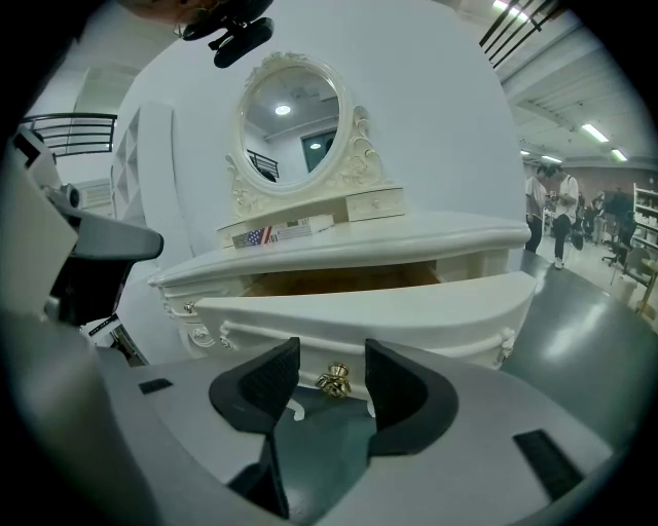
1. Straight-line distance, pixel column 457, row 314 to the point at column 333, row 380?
10.4 cm
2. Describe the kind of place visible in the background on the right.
A large indoor room with people
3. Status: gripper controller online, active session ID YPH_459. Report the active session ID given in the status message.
The active session ID is YPH_459.
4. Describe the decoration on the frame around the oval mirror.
The frame has ornate, carved scrollwork.
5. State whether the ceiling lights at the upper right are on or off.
On
